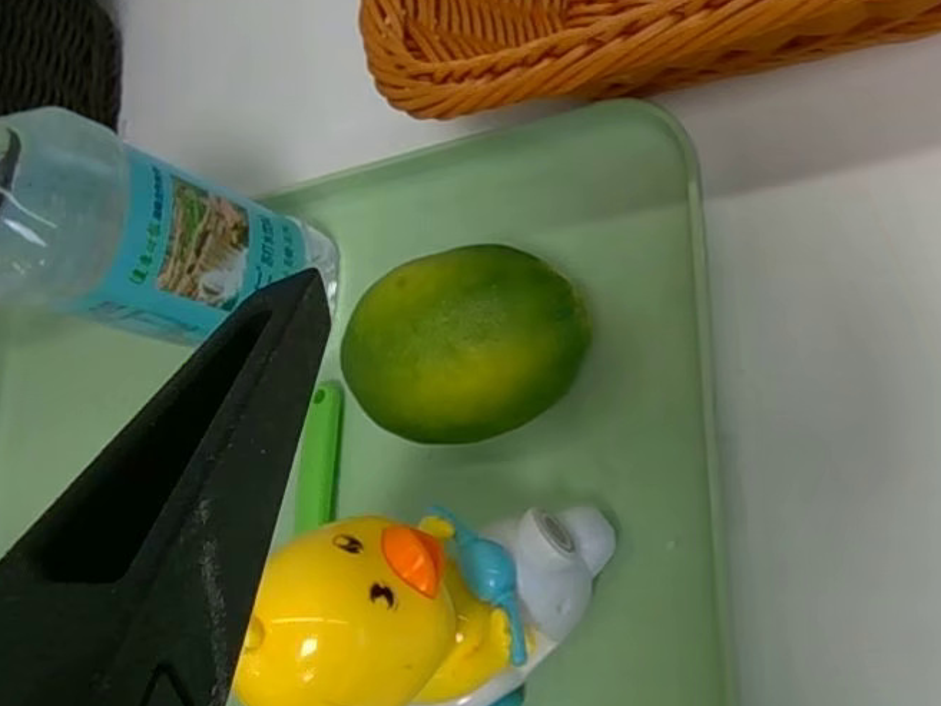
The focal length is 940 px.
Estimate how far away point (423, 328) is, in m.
0.295
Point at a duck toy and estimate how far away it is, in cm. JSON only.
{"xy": [411, 616], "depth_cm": 23.3}
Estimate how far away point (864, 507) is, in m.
0.288
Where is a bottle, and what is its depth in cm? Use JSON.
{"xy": [68, 225], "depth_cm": 28.1}
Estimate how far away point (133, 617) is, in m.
0.073
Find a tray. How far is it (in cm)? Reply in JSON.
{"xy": [570, 186], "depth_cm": 36.0}
